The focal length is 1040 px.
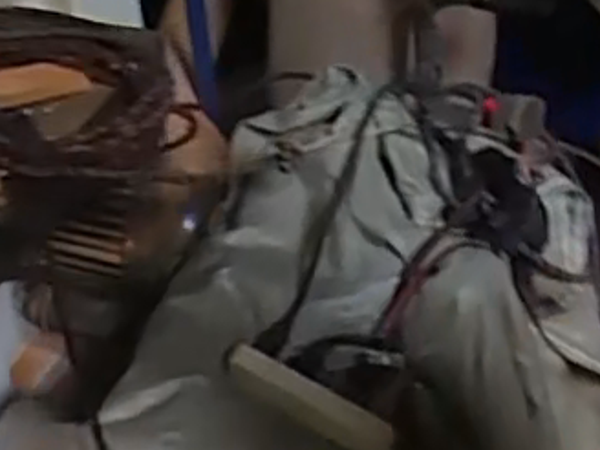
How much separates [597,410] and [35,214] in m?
0.923

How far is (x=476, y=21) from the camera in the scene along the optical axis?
1.612 meters

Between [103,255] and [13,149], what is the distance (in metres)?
0.251

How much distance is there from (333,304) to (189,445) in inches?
7.86

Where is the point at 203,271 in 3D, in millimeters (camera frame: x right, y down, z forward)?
(-93, 45, 1010)

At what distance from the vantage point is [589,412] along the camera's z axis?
1.500 metres

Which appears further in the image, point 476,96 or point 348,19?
point 348,19

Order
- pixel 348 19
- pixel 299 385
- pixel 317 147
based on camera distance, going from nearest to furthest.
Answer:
1. pixel 299 385
2. pixel 317 147
3. pixel 348 19

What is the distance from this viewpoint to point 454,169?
3.648 ft

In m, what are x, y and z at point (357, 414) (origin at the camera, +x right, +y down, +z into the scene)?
(0.048, 0.159, 0.892)

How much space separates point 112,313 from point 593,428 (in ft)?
2.399

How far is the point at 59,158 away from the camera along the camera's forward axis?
905 millimetres

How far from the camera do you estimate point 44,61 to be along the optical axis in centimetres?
104.0

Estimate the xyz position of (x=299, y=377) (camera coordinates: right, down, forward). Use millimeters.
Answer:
(-1, 133, 919)

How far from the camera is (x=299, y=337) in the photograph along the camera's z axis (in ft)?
3.219

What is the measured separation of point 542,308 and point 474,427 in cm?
26.9

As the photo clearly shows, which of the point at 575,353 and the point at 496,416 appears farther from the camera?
the point at 575,353

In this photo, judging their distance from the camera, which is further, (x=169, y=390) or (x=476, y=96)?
(x=476, y=96)

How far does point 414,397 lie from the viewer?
0.922m

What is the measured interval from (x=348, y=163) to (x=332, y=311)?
173mm

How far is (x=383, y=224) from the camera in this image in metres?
1.032

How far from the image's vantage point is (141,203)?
3.594 ft

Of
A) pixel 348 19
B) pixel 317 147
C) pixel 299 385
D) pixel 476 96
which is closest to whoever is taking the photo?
pixel 299 385
